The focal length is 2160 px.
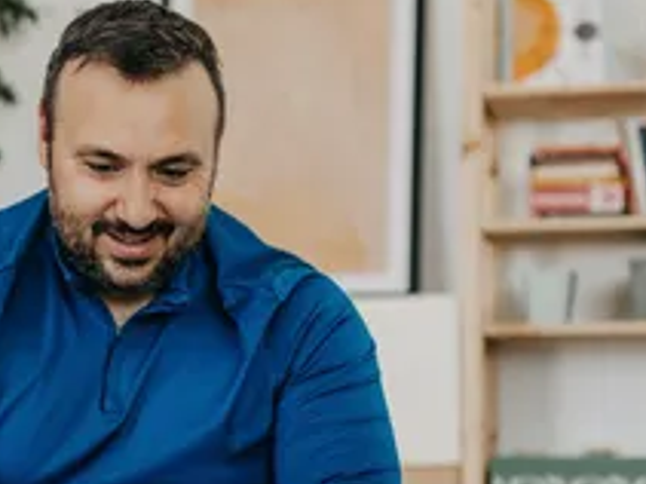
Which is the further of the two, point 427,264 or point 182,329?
point 427,264

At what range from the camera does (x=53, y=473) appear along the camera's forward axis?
1.98 meters

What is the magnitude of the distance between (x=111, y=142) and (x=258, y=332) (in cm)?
26

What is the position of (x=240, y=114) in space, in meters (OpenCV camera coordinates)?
(-0.18, -0.28, 4.74)

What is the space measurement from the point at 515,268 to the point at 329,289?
2694 millimetres

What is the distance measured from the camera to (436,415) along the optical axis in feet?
14.6

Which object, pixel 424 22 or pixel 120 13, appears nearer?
pixel 120 13

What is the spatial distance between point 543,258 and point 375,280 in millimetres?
390

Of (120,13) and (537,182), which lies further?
(537,182)

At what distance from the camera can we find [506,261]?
4749mm

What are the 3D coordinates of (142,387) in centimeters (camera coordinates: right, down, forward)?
(-17, 14, 200)

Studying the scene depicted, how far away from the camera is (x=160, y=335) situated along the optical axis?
6.62ft

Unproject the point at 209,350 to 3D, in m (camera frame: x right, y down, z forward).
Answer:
(-0.11, 0.10, 2.01)

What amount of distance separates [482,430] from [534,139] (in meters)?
0.71

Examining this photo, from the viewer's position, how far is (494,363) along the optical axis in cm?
469

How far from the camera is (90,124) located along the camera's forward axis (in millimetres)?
1855

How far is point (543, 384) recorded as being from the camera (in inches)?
185

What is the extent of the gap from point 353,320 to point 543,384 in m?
2.69

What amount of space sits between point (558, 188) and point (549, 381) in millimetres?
458

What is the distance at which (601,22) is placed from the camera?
4561mm

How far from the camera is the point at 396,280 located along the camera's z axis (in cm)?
461
